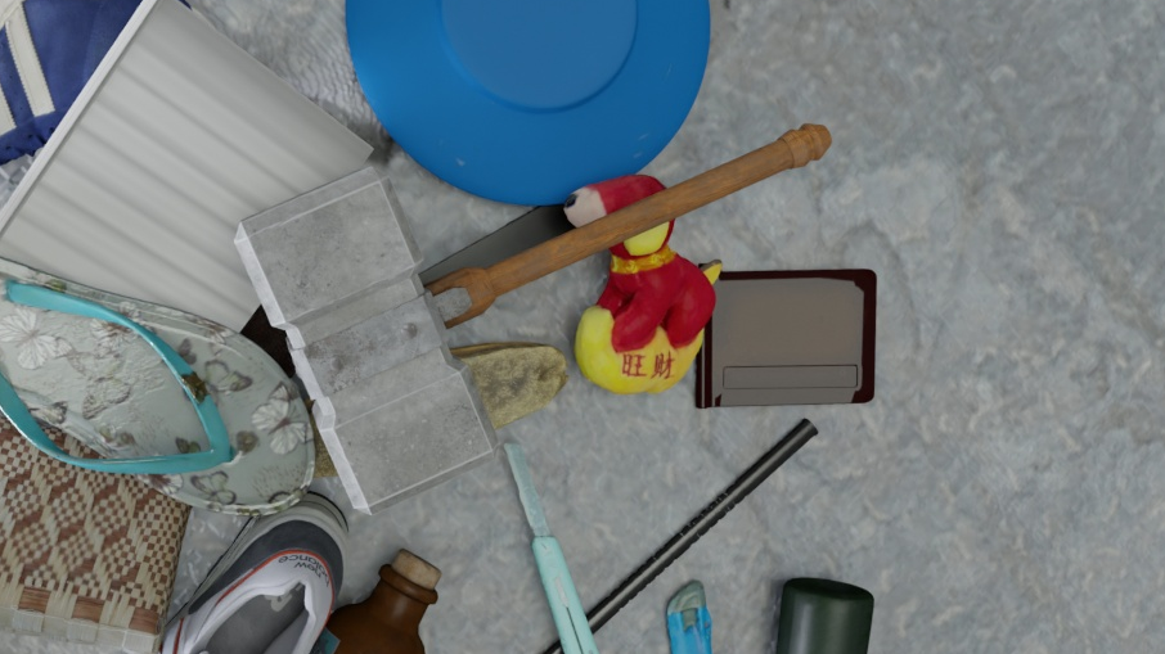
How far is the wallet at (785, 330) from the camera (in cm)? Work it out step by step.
Edges: (696, 359), (875, 358)
True size across the line of sight ~ 11.4 cm
Size in pixels = sqrt((875 - 696)**2 + (359 - 358)**2) = 179 px
Focal length ~ 1180 px
Depth = focal length * true size / size in pixels = 1180 * 11.4 / 179 = 75.2 cm
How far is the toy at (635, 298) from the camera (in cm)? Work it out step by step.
Edges: (639, 174), (639, 394)
True size across the line of sight ~ 13.2 cm
Size in pixels = 394 - 174 = 220 px
Depth = focal length * true size / size in pixels = 1180 * 13.2 / 220 = 70.8 cm
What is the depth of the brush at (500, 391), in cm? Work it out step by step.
Edges: (314, 436), (566, 361)
True size across the line of sight ~ 15.7 cm
Size in pixels = sqrt((566 - 314)**2 + (436 - 361)**2) = 263 px
Depth = focal length * true size / size in pixels = 1180 * 15.7 / 263 = 70.4 cm
